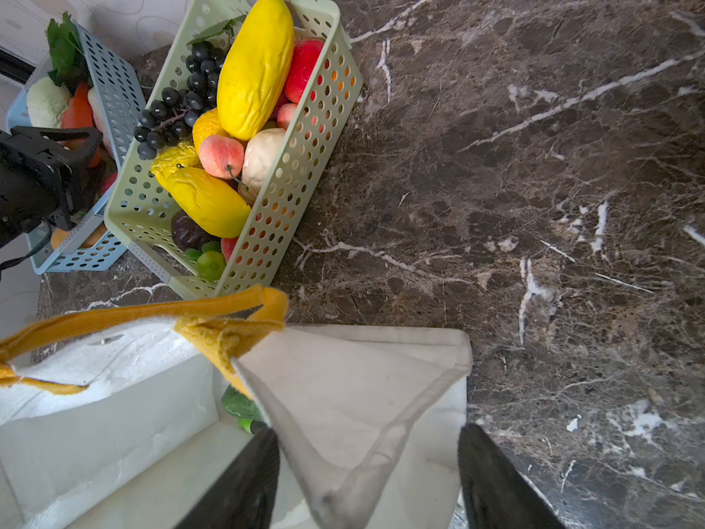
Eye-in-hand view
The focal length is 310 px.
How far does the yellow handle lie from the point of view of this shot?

12.0 centimetres

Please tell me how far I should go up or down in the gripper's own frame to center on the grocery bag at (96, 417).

down 11.8 centimetres

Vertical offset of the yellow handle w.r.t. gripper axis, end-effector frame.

up 1.0 centimetres

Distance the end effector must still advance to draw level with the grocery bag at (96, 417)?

10.5 centimetres

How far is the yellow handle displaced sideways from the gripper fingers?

left 5.6 centimetres

